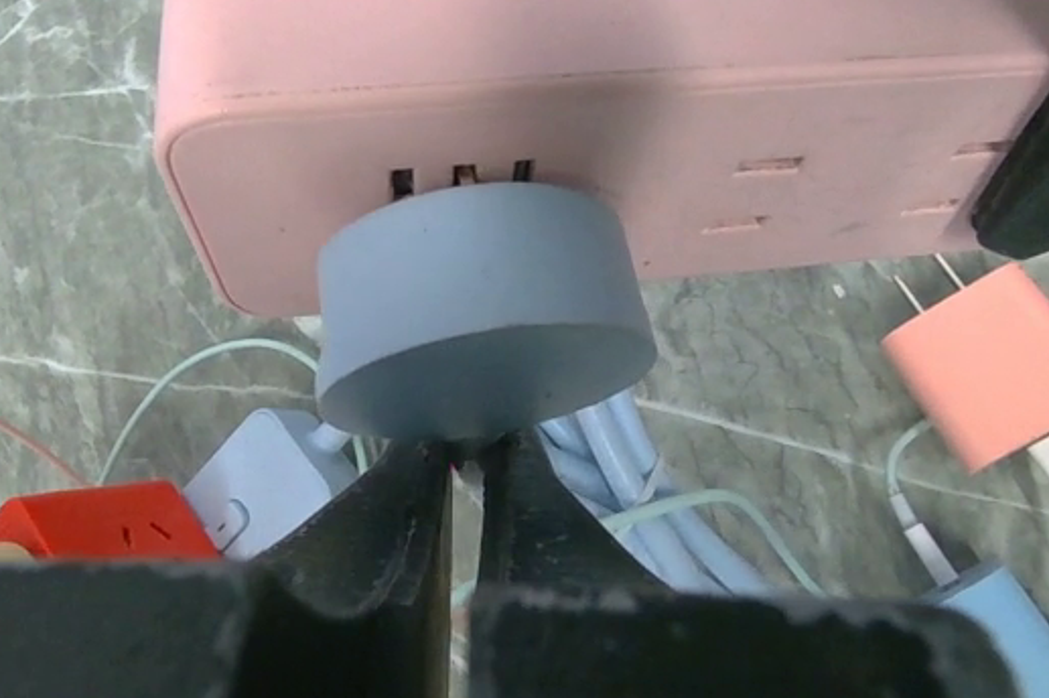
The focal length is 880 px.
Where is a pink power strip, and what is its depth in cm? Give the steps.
Location: (770, 67)
Edge pixels: (158, 120), (1044, 92)
Size in pixels = √((1044 − 158)² + (120 − 92)²) = 886 px
True size ≈ 9.2 cm
Depth = focal length × true size / size in pixels = 880 × 9.2 / 886 = 9.1 cm
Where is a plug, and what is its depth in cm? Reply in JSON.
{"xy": [278, 467], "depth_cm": 28.4}
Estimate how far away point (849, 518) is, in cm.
26.1
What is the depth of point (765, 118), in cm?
9.1
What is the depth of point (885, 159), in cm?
10.1
